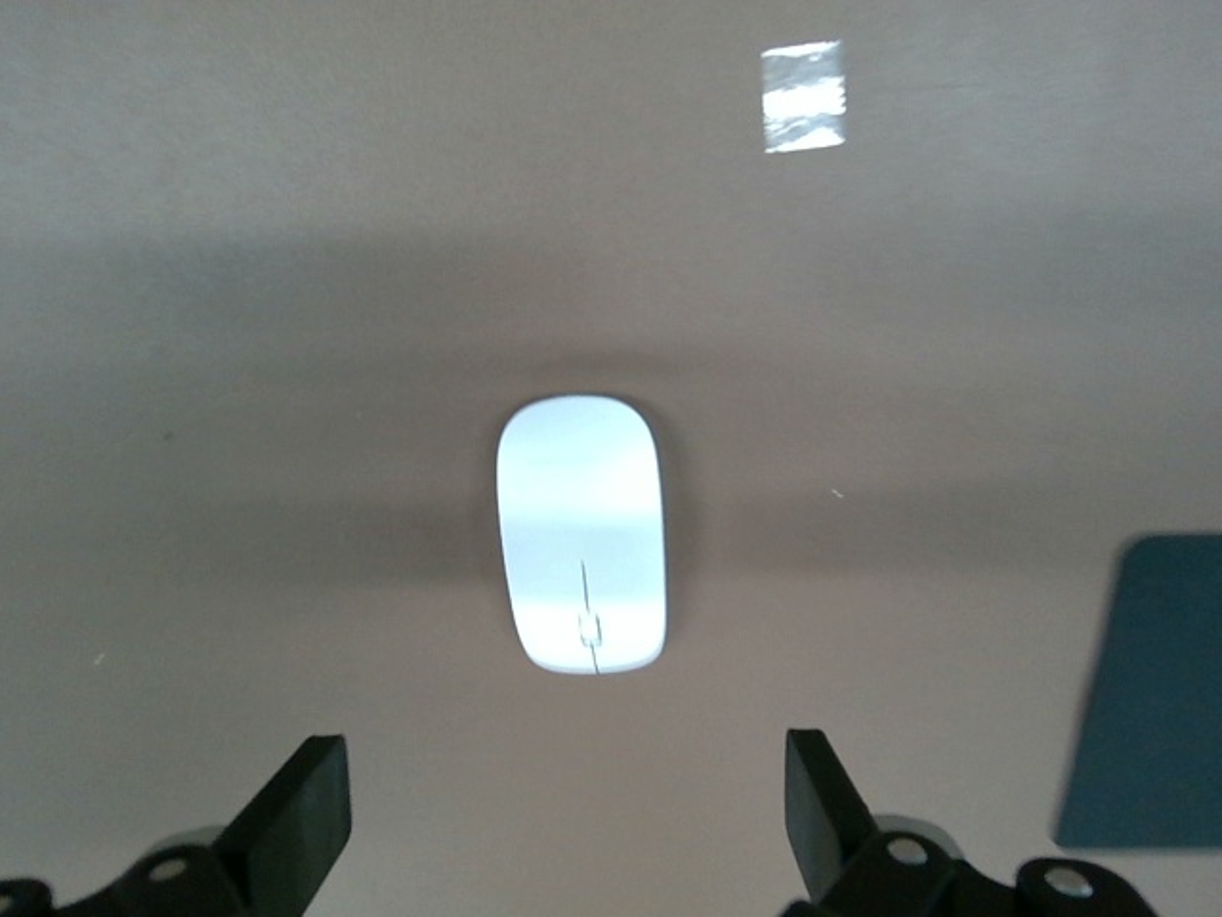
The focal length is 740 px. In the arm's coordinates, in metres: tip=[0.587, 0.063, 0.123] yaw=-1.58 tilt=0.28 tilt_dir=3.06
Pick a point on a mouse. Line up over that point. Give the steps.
Mouse: at (579, 472)
Spot straight below the gripper: (594, 523)
Error right in the image ≈ -0.005 m
Error up in the image ≈ 0.019 m
Image right, in the arm's axes = (cos(yaw), sin(yaw)) = (cos(-1.58), sin(-1.58)) = (-0.009, -1.000)
Image up, in the arm's axes = (-sin(yaw), cos(yaw)) = (1.000, -0.009)
Move = error right × image right + error up × image up = -0.005 × (-0.009, -1.000) + 0.019 × (1.000, -0.009) = (0.019, 0.005) m
New position = tip + move = (0.587, 0.063) + (0.019, 0.005) = (0.606, 0.068) m
Distance to move = √(0.019² + 0.005²) = 0.01965 m
Lined up before moving (within 0.02 m)? 0.01965 < 0.02, so yes
